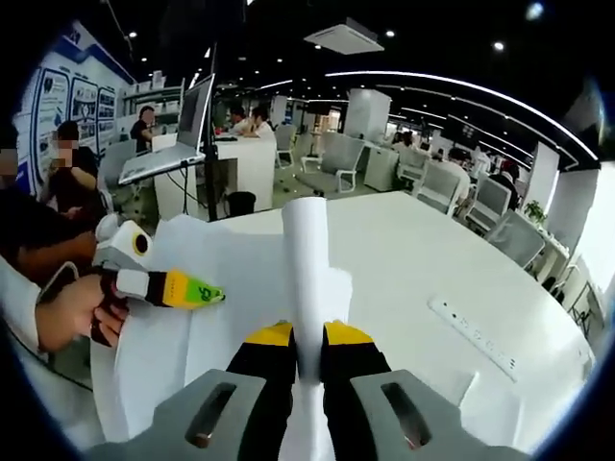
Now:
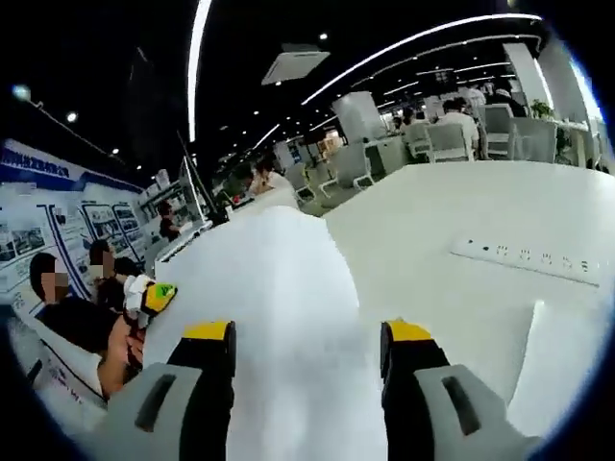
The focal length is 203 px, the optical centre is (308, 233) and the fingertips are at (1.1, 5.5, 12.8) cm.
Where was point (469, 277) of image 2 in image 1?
[437, 333]
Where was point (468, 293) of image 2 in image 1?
[434, 346]
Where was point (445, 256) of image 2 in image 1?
[421, 306]
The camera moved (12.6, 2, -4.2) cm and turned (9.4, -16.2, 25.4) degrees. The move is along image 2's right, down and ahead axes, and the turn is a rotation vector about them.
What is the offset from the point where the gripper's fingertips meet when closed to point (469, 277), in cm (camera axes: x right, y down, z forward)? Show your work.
Same point in image 1: (437, 333)
Lens distortion: too large to triangulate
Depth by eye: about 20.0 cm
Right of the camera: about 21.3 cm
Down from the camera: about 5.7 cm
Offset = (right, down, depth) - fingertips = (21.3, 5.7, 20.0) - (1.1, 5.5, 12.8) = (20.2, 0.2, 7.2) cm
Is that point where the fingertips would close? no
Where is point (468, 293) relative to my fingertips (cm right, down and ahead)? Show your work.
Same point in image 1: (434, 346)
Lens distortion: too large to triangulate
Depth by eye: about 18.1 cm
Right of the camera: about 19.5 cm
Down from the camera: about 7.3 cm
Offset = (right, down, depth) - fingertips = (19.5, 7.3, 18.1) - (1.1, 5.5, 12.8) = (18.4, 1.8, 5.3) cm
Is that point where the fingertips would close? no
